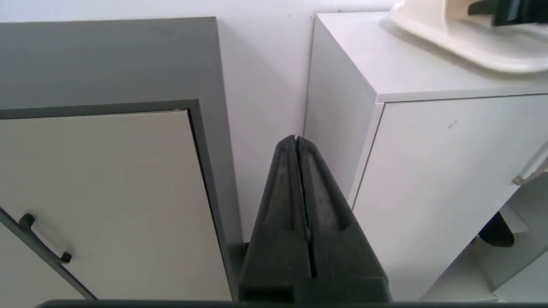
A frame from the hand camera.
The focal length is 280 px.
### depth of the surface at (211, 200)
0.415 m

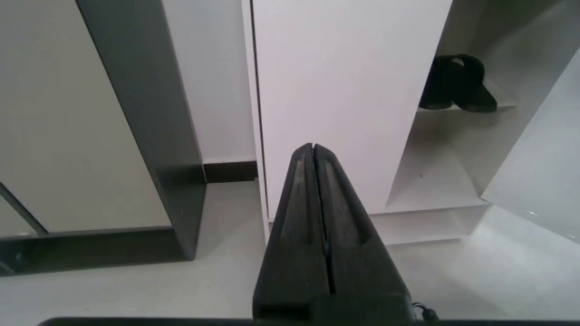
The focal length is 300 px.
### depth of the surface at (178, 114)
0.677 m

